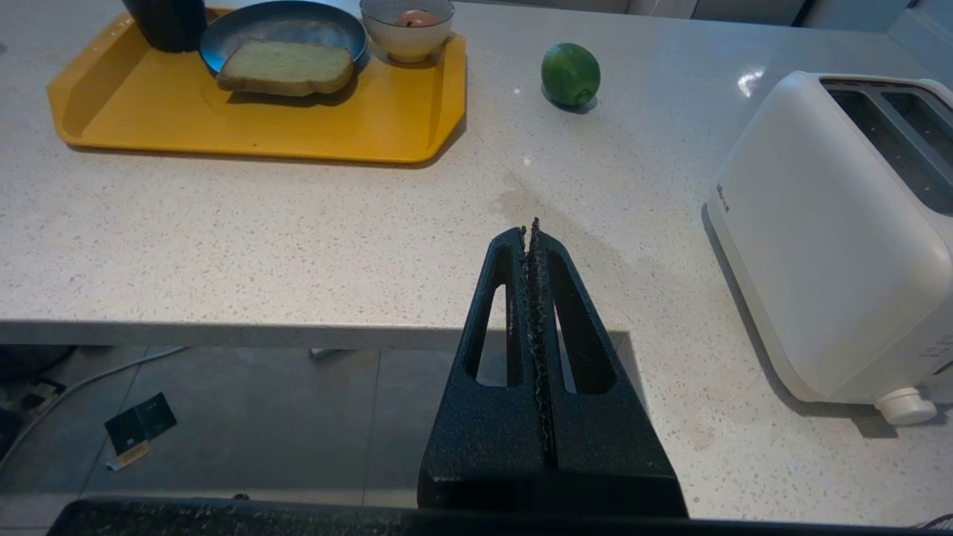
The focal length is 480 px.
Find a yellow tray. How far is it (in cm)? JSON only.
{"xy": [137, 99], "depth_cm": 52.9}
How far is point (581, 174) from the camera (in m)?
0.52
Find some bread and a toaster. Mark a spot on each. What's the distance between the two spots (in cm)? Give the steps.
Bread: pixel (292, 69), depth ≈ 53.2 cm
Toaster: pixel (832, 192), depth ≈ 31.4 cm
Gap in the image plane ≈ 47.5 cm
Depth gap = 53.2 - 31.4 = 21.8 cm
Total distance = √(gap in the image plane² + depth gap²) = √(47.5² + 21.8²) = 52.3 cm
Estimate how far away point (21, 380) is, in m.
1.15
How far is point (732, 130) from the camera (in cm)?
59.0
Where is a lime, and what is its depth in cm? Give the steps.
Pixel: (570, 65)
Edges: (571, 43), (571, 106)
Apparent size = 106 - 43 = 63 px
Real size ≈ 7.2 cm
Depth = focal length × real size / apparent size = 480 × 7.2 / 63 = 54.9 cm
